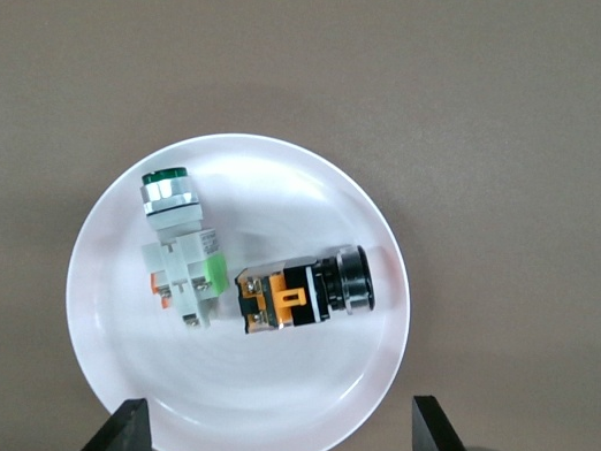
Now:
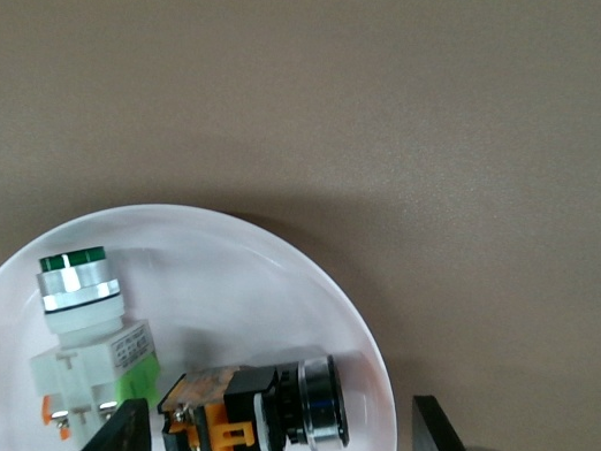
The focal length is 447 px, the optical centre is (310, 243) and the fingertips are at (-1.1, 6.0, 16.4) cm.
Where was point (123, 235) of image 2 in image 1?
[199, 161]
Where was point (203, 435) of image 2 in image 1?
[268, 299]
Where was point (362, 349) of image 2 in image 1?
[382, 244]
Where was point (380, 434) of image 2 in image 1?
[397, 306]
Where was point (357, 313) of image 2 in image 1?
[380, 214]
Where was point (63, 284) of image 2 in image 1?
[161, 192]
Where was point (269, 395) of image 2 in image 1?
[316, 268]
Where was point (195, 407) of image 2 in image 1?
[262, 278]
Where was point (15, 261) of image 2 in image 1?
[121, 181]
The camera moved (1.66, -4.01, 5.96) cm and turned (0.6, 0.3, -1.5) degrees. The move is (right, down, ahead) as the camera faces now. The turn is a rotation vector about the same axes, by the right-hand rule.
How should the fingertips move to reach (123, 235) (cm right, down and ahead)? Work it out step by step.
Match in image 1: (199, 161)
Lens distortion: small
Corrected for the turn = (199, 161) rotated by (-0.6, -0.3, 1.5) degrees = (199, 163)
Disparity in x = 199 - 123 = 76 px
Pixels from centre = 199 - 310 = -111 px
Depth = (focal length * move right - pixels from centre * move ahead) / disparity = (447 * 1.66 - (-111) * 5.96) / 76 = (742.02 - (-661.56)) / 76 = 1403.58 / 76 = 18.5 cm
Right of the camera = (x - centre x) * depth / focal length = (123 - 310) * 18.5 / 447 = -7.7 cm
Down from the camera = (y - centre y) * depth / focal length = (235 - 243) * 18.5 / 447 = -0.3 cm
Offset = (right, down, depth) - fingertips = (-7.7, -0.3, 18.5) - (-1.1, 6.0, 16.4) = (-6.6, -6.3, 2.1) cm
Would closing now pinch that exact spot? no
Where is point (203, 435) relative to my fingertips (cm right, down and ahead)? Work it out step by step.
Match in image 1: (268, 299)
Lens distortion: small
Corrected for the turn = (268, 299) rotated by (-0.6, -0.3, 1.5) degrees = (264, 303)
Disparity in y = 303 - 435 = -132 px
Pixels from centre = 303 - 243 = 60 px
Depth = (focal length * move down - pixels from centre * move ahead) / disparity = (447 * (-4.01) - 60 * 5.96) / (-132) = (-1792.47 - 357.6) / (-132) = -2150.07 / (-132) = 16.3 cm
Right of the camera = (x - centre x) * depth / focal length = (203 - 310) * 16.3 / 447 = -3.9 cm
Down from the camera = (y - centre y) * depth / focal length = (435 - 243) * 16.3 / 447 = 7.0 cm
Offset = (right, down, depth) - fingertips = (-3.9, 7.0, 16.3) - (-1.1, 6.0, 16.4) = (-2.8, 1.0, -0.1) cm
Would closing now pinch that exact spot? maybe
